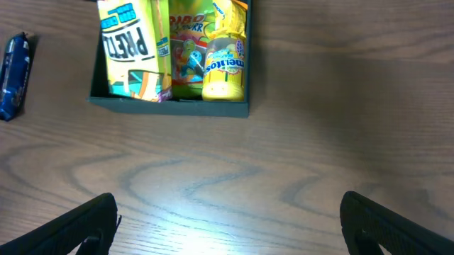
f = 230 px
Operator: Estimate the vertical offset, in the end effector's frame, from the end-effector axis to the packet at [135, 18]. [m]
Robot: The gripper's vertical error to the packet at [135, 18], expressed in its own frame, is 0.075 m up.
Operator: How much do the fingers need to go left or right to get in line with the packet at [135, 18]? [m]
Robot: 0.100 m left to line up with the packet at [135, 18].
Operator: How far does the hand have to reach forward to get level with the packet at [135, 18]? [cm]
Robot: Close to 20.6 cm.
